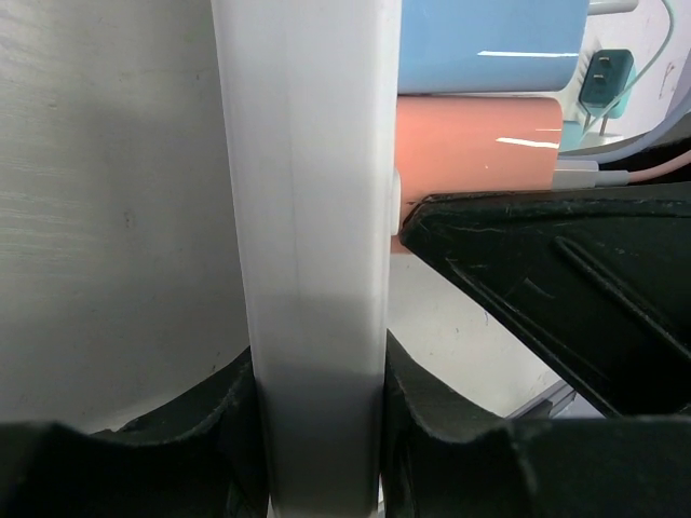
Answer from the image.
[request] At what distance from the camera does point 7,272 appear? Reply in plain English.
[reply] Roughly 9.8 cm from the viewpoint.
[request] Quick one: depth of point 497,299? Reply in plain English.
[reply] It's 10.6 cm away.
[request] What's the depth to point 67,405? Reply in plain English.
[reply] Looks like 11.7 cm.
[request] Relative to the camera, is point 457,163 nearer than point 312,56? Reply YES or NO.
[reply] NO
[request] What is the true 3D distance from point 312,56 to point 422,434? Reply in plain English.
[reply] About 6.1 cm, straight-line.
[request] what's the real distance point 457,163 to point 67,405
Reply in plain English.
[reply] Approximately 12.4 cm.
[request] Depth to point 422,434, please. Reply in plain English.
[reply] It's about 6.2 cm away.
